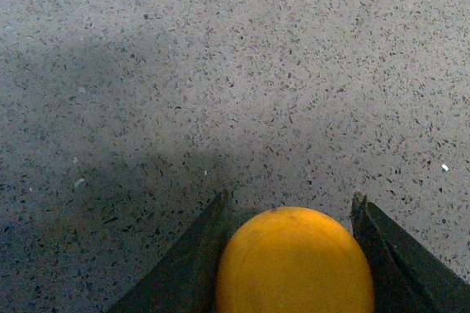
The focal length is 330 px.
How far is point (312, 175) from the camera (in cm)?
15.4
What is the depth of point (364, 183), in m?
0.15
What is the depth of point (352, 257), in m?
0.08
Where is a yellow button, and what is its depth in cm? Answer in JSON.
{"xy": [294, 268], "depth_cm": 7.6}
